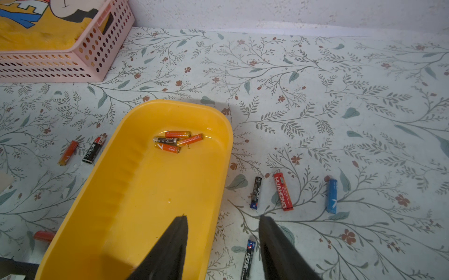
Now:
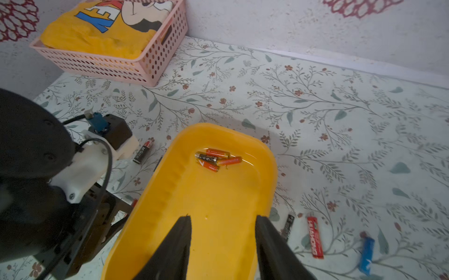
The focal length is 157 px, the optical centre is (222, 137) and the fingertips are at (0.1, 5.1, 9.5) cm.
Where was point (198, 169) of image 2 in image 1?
[158, 154]
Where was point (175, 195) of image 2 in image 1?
[134, 184]
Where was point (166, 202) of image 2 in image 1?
[123, 193]
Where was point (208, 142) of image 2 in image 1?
[165, 123]
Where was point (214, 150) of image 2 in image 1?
[174, 131]
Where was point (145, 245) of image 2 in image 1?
[101, 243]
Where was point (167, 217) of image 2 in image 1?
[126, 209]
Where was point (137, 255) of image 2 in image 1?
[90, 256]
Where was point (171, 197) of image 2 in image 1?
[129, 187]
